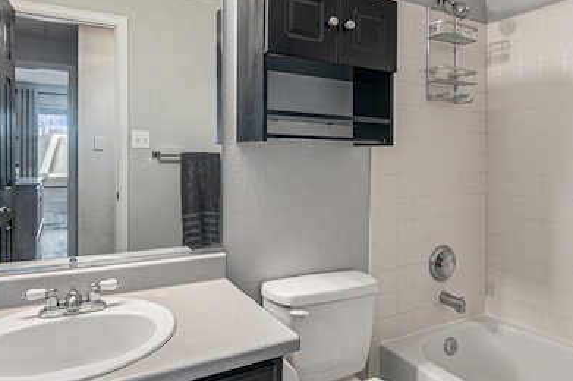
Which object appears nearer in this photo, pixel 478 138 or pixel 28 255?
pixel 28 255

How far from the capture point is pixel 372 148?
6.62ft

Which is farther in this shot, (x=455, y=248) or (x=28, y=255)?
(x=455, y=248)

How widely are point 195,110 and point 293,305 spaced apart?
809mm

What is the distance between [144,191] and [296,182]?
2.02ft

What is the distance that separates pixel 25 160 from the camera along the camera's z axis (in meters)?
1.41

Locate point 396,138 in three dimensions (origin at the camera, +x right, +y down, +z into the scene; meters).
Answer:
(0.55, -0.26, 2.08)

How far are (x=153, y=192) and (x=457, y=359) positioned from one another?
66.6 inches

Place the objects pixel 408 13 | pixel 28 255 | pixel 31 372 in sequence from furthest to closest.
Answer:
pixel 408 13
pixel 28 255
pixel 31 372

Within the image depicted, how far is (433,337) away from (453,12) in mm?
1653

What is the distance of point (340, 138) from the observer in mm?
1832

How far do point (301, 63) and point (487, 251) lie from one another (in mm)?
1574

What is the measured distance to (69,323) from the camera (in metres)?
1.29

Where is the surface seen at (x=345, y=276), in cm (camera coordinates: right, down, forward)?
(26, 36, 187)

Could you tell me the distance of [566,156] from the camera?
78.7 inches

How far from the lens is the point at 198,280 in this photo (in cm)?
165

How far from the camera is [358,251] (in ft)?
6.68

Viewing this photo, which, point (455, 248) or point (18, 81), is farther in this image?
point (455, 248)

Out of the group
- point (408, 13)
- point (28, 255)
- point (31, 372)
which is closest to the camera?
point (31, 372)

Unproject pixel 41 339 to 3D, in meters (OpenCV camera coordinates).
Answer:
(-0.66, 0.39, 1.26)

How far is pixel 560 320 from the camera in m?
2.09

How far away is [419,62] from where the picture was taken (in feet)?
6.90

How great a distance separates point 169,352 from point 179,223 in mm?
623
